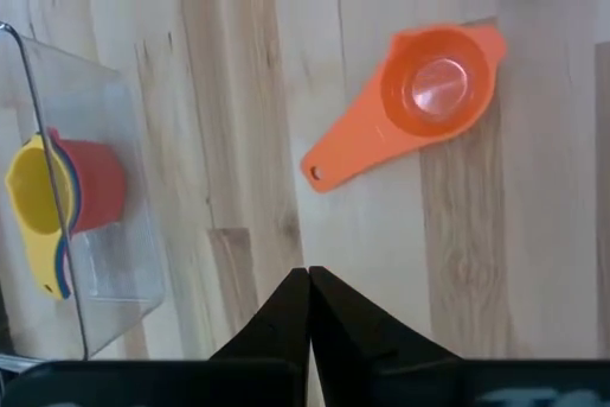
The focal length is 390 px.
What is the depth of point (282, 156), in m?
0.283
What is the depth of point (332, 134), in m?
0.245
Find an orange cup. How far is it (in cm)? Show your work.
Position in the image: (425, 96)
Endpoints: (370, 82), (446, 139)
Apparent span = √((446 − 370)² + (139 − 82)²) = 95 px
Physical span ≈ 5.3 cm
Depth = focal length × physical span ÷ apparent span = 390 × 5.3 ÷ 95 = 21.8 cm
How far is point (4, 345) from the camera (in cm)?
47.3
